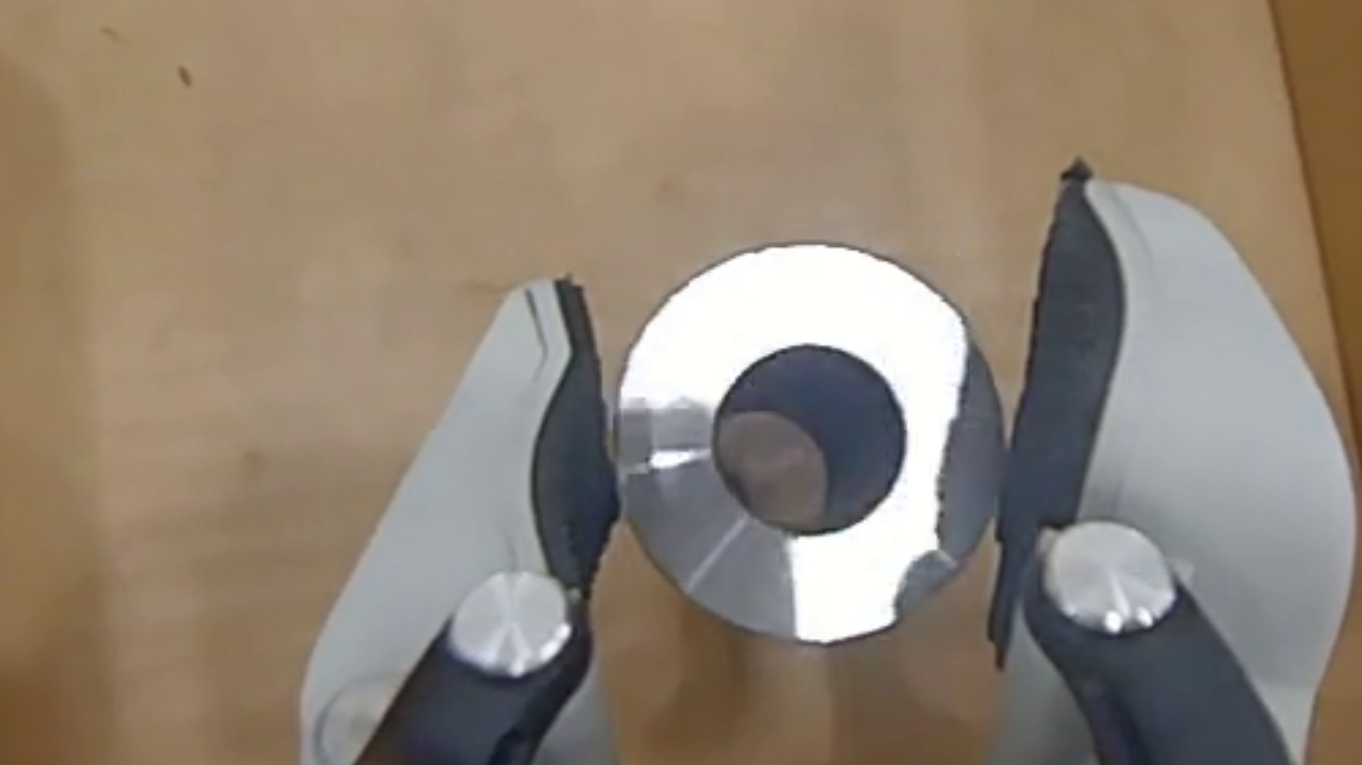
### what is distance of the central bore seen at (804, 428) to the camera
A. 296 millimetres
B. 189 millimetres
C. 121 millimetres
C

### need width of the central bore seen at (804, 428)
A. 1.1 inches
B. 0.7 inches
B

